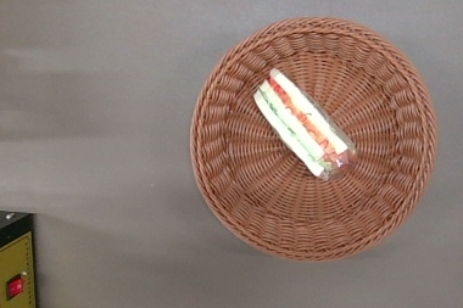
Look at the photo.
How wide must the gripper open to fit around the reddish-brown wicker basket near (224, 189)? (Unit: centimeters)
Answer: That'd be about 29.2 cm.
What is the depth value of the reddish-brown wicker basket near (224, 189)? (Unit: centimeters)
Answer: It's about 60.5 cm away.
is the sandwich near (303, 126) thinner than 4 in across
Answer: Yes
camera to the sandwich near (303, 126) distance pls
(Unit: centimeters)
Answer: 51.5 cm from the camera.
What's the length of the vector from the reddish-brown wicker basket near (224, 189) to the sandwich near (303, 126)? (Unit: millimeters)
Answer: Approximately 148 mm.
